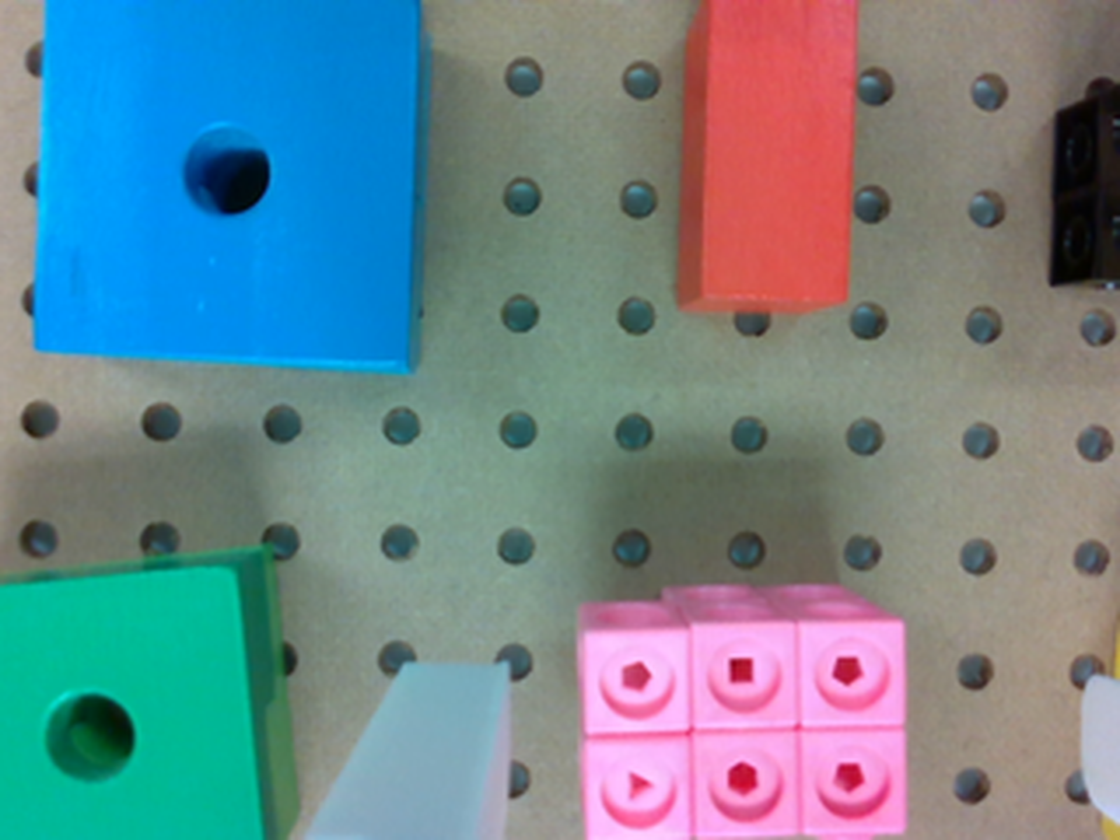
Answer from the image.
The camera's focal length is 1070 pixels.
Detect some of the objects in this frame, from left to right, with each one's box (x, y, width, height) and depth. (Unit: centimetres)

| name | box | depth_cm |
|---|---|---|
| green block with hole | [0, 546, 298, 294] | 20.1 |
| blue block with hole | [35, 0, 395, 374] | 21.7 |
| pink cube block | [578, 602, 112, 133] | 19.5 |
| pink cube block | [581, 735, 112, 105] | 19.9 |
| pink cube block | [662, 584, 101, 22] | 22.6 |
| red rectangular block | [679, 0, 179, 312] | 20.4 |
| pink cube block | [679, 598, 119, 134] | 19.7 |
| pink cube block | [693, 732, 109, 108] | 20.2 |
| pink cube block | [766, 588, 140, 140] | 19.7 |
| pink cube block | [802, 728, 104, 108] | 20.4 |
| black toy brick | [1050, 80, 70, 207] | 22.5 |

